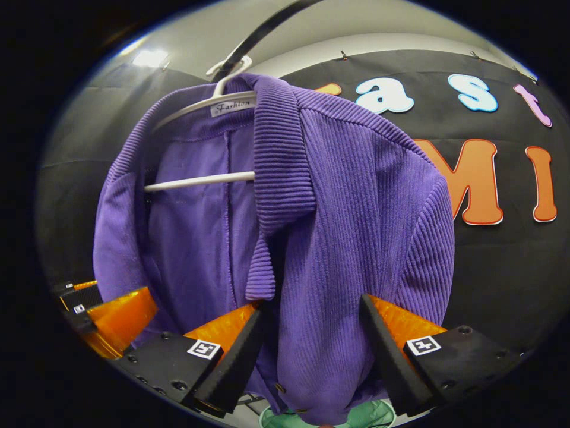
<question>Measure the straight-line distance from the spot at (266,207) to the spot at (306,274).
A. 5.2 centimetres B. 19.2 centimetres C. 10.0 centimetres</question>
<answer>A</answer>
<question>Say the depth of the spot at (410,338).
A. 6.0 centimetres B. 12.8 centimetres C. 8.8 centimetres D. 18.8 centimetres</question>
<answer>A</answer>
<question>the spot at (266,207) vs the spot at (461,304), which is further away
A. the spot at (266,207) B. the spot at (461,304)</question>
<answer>B</answer>
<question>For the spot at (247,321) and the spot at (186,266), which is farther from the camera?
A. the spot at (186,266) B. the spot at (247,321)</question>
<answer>A</answer>
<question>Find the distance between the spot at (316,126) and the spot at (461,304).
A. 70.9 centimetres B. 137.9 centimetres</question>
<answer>A</answer>
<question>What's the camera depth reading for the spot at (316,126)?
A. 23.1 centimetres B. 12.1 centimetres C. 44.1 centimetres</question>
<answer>B</answer>
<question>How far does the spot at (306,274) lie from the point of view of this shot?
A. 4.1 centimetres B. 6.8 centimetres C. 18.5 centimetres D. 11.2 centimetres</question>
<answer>D</answer>
